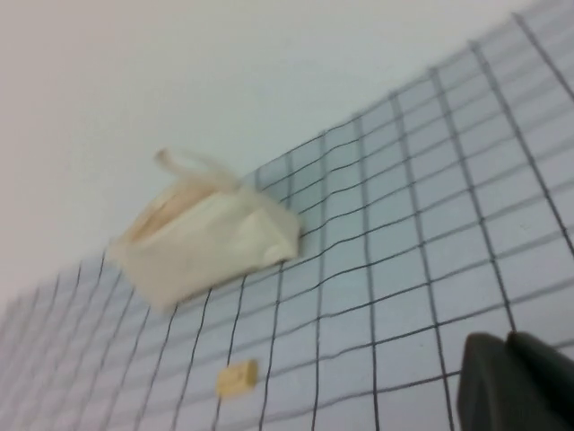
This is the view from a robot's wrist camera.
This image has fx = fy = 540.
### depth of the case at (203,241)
50.9 centimetres, roughly.

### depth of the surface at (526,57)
51.4 centimetres, roughly.

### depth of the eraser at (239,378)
45.6 centimetres, roughly.

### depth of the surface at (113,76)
64.0 centimetres, roughly.

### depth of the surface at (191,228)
49.8 centimetres, roughly.

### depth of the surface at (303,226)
55.6 centimetres, roughly.

